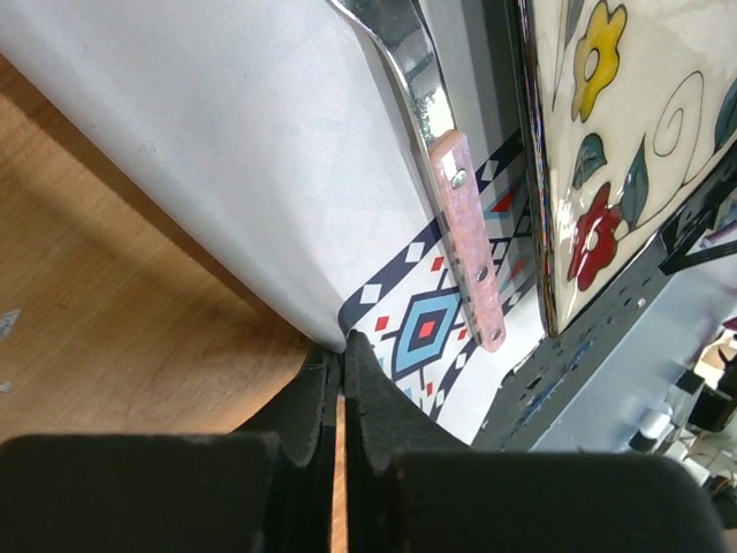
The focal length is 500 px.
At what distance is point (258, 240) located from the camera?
0.111m

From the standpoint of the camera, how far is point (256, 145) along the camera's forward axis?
0.327ft

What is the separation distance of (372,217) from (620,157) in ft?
0.385

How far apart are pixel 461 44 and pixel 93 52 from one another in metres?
0.084

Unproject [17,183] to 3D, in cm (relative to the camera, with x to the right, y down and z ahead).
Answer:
(-5.7, -1.5, 7.8)

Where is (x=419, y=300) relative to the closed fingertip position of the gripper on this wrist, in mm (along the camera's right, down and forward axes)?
(25, -11, 17)

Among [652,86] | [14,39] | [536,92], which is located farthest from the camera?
[652,86]

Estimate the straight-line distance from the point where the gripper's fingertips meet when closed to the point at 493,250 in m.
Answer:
0.070

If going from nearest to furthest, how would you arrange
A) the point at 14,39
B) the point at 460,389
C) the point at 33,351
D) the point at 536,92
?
the point at 14,39 → the point at 33,351 → the point at 536,92 → the point at 460,389

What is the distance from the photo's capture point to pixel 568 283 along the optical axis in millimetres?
202

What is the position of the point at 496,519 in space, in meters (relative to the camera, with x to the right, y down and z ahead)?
(0.008, 0.015, 0.031)

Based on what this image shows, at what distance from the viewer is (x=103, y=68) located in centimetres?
7.5

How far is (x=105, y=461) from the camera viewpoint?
0.032 m

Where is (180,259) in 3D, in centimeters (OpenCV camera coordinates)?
(-4.0, -0.4, 10.5)

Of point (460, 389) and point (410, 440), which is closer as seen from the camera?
point (410, 440)

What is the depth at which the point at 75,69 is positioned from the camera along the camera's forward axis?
2.88 inches

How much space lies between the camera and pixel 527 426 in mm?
326

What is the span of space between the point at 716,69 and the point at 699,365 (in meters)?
0.623

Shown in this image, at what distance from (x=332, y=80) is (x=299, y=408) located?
0.067 metres

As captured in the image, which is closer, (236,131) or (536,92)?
(236,131)

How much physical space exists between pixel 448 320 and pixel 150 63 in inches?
5.34

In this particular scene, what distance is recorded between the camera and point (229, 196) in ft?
0.331

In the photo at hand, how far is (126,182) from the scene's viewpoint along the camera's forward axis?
0.294ft

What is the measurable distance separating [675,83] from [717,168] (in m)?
0.143

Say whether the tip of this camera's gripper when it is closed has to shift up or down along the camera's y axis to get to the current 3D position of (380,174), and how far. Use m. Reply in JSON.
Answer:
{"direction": "up", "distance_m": 0.045}

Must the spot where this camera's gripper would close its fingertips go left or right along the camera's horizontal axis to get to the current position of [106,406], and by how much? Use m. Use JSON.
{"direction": "left", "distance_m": 0.051}
